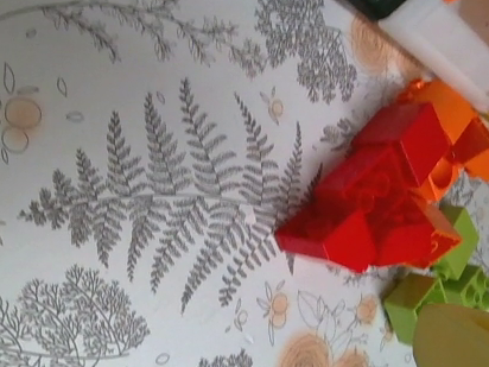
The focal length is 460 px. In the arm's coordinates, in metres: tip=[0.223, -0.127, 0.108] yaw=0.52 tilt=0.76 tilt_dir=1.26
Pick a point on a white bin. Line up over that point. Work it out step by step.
White bin: at (445, 55)
Going straight down, the gripper lands at: (51, 260)
Offset right in the image ≈ 0.212 m
Offset up in the image ≈ 0.095 m
Image right, in the arm's axes = (cos(yaw), sin(yaw)) = (cos(0.52), sin(0.52)) = (0.868, 0.497)
Image up, in the arm's axes = (-sin(yaw), cos(yaw)) = (-0.497, 0.868)
Move = offset right × image right + offset up × image up = 0.212 × (0.868, 0.497) + 0.095 × (-0.497, 0.868) = (0.137, 0.188) m
Target = tip + move = (0.223, -0.127) + (0.137, 0.188) = (0.360, 0.061) m
Length of the move = √(0.137² + 0.188²) = 0.233 m
Lined up before the move (within 0.02 m)? 0.233 ≥ 0.02, so no
